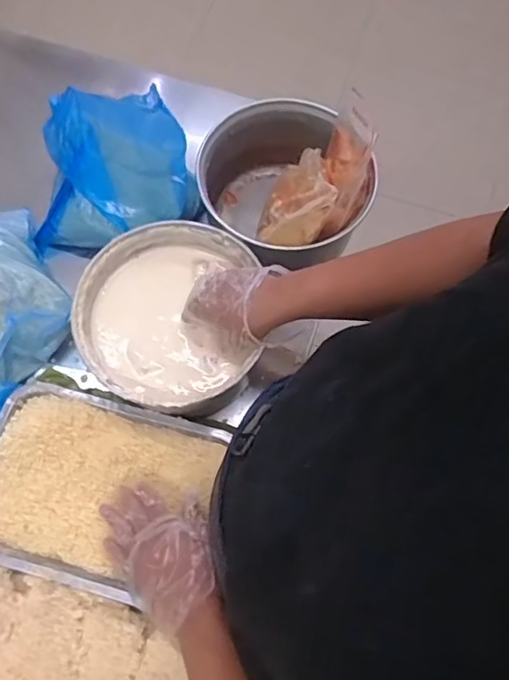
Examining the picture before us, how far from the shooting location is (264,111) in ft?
2.496

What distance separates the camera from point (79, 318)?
64.7cm

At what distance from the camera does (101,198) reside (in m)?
0.731

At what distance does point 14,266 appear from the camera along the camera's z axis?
2.319ft

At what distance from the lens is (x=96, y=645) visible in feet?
1.865

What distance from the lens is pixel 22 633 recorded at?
1.852 ft

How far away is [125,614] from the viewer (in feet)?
1.953

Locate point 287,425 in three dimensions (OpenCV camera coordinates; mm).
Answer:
(28, 74, 475)

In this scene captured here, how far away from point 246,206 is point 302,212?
0.185 metres

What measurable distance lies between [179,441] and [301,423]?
24.6cm

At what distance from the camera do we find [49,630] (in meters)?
0.567

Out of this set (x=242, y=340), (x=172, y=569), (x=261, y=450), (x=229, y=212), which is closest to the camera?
(x=261, y=450)

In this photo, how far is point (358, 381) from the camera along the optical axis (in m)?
0.478

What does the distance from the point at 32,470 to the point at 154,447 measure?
14.8 cm

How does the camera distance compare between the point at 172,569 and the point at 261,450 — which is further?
the point at 172,569

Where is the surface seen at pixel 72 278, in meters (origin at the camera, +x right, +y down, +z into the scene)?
(-0.266, -0.090, 0.808)

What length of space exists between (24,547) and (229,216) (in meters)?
0.514

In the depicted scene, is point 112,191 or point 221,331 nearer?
point 221,331

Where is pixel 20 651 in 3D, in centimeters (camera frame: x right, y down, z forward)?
(-23.8, 31.7, 55.9)

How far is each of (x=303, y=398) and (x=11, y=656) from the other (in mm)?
406

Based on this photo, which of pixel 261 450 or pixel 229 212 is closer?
pixel 261 450

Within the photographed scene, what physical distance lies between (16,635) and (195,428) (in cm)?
28.4

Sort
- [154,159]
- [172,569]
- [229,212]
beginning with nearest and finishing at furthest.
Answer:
[172,569], [154,159], [229,212]
